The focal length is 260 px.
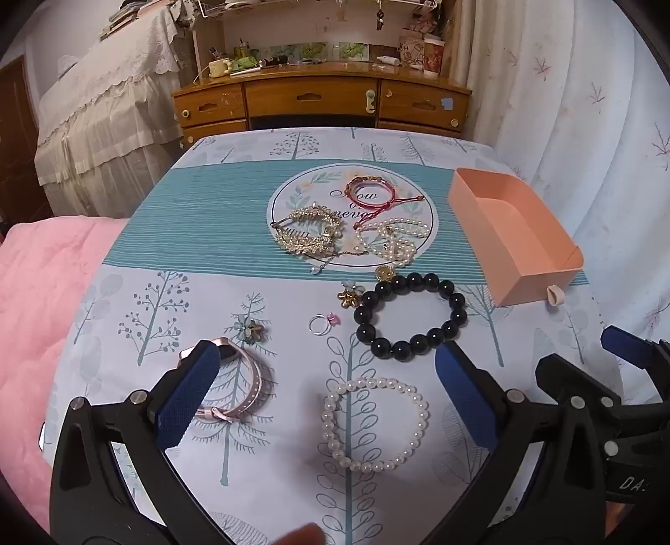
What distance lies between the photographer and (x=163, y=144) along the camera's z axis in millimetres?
914

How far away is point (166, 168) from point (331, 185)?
1068 millimetres

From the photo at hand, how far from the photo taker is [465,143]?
0.458 m

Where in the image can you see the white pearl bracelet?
[374,423]

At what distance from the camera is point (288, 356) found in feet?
0.611

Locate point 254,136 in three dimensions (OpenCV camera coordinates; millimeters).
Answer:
(-151, -261, 465)

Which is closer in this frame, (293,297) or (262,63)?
(293,297)

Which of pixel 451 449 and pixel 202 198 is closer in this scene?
pixel 451 449

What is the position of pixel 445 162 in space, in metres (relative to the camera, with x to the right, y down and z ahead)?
(0.202, -0.176, 0.387)

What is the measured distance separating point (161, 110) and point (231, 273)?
112.6cm

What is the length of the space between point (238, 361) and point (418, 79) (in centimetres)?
96.8

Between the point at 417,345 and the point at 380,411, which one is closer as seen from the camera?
the point at 380,411

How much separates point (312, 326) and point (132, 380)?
17.6cm

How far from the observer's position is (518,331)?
18.8 cm

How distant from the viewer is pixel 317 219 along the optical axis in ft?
0.921

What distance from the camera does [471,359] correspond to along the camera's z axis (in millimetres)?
177

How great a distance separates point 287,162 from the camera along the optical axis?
14.87 inches

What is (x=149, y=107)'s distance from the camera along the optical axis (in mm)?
765
